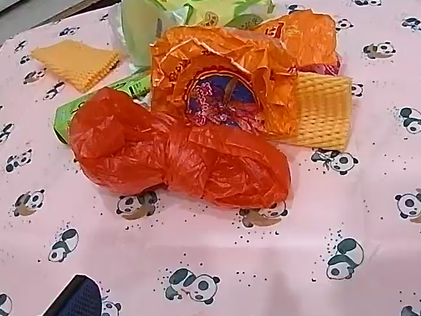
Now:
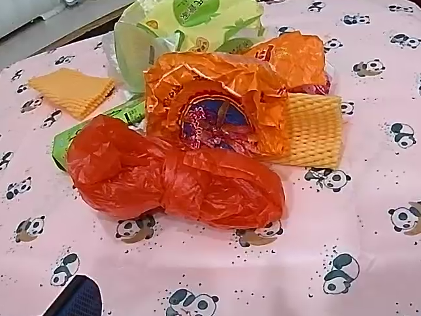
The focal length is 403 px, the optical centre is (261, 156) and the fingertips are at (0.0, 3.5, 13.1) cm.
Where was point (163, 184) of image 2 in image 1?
[166, 160]
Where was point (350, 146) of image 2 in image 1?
[358, 129]
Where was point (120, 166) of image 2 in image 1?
[123, 140]
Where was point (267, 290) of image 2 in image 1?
[270, 273]
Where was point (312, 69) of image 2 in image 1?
[322, 49]
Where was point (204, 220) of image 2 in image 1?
[207, 198]
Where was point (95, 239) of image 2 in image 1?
[95, 215]
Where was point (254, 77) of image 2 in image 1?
[264, 54]
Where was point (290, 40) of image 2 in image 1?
[301, 18]
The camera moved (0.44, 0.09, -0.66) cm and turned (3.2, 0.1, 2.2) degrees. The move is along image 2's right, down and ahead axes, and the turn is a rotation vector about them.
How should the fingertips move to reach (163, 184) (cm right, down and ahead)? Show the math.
Match in image 1: (166, 160)
Lens distortion: small
Without the rotation = (166, 160) rotated by (-3.2, -0.1, -2.2) degrees = (166, 186)
Disparity in x = 166 - 163 = 3 px, too small to triangulate
Estimated depth ≈ 28.8 cm
Right of the camera ≈ -7.2 cm
Down from the camera ≈ 2.0 cm
From the fingertips = (right, down, depth) - fingertips = (-7.2, 2.0, 28.8) - (0.0, 3.5, 13.1) = (-7.2, -1.5, 15.7) cm
If I closed now, would that point be between the fingertips? no
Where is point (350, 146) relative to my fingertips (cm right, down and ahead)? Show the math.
Match in image 1: (358, 129)
Lens distortion: small
Without the rotation = (358, 129) rotated by (-3.2, -0.1, -2.2) degrees = (356, 148)
Disparity in x = 356 - 350 = 6 px, too small to triangulate
Estimated depth ≈ 34.8 cm
Right of the camera = (x - centre x) * depth / focal length = (350 - 261) * 34.8 / 403 = 7.7 cm
Down from the camera = (y - centre y) * depth / focal length = (146 - 156) * 34.8 / 403 = -0.9 cm
From the fingertips = (right, down, depth) - fingertips = (7.7, -0.9, 34.8) - (0.0, 3.5, 13.1) = (7.7, -4.4, 21.7) cm
If I closed now, would that point be between the fingertips? no
